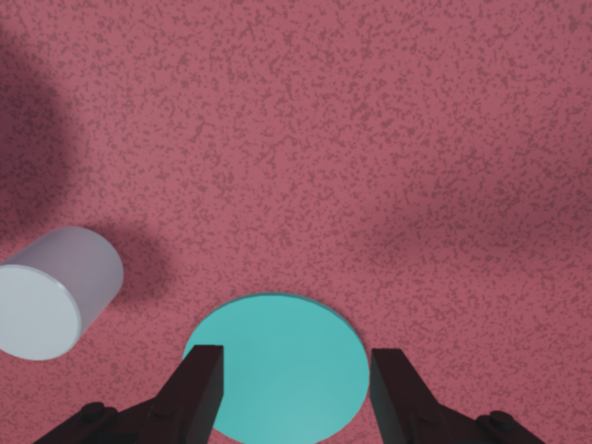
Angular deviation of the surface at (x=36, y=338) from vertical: 90 deg
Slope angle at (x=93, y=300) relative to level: 90 deg
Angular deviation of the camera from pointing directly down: 20 deg
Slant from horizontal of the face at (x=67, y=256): 90 deg
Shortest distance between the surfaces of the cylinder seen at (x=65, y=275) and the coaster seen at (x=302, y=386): 4cm
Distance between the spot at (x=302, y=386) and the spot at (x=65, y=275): 13cm
